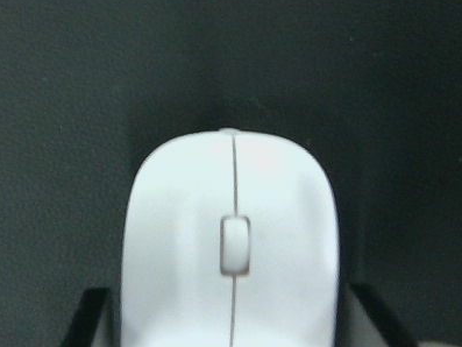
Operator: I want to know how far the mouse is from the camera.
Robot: 13.6 cm
